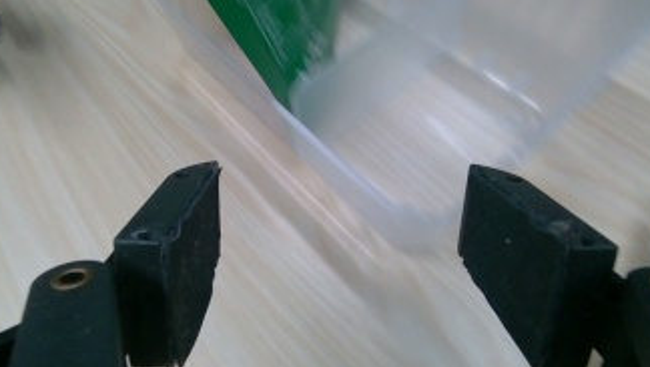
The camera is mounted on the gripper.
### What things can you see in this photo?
A see-through container with a green object in it, a pale wood-grain surface, and two black gripper fingers.

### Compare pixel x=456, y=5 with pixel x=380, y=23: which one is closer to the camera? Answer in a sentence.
Between pixel x=456, y=5 and pixel x=380, y=23, the one closer to the camera is pixel x=456, y=5.

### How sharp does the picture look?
Blurry beyond the gripper fingers

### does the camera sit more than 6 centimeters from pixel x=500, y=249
yes

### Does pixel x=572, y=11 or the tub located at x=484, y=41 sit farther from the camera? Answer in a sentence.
As for pixel x=572, y=11 and the tub located at x=484, y=41, the farther away is the tub located at x=484, y=41.

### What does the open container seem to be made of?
It seems to be made of translucent plastic.

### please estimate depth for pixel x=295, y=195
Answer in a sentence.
Pixel x=295, y=195 has a depth from the camera of 23.6 centimeters.

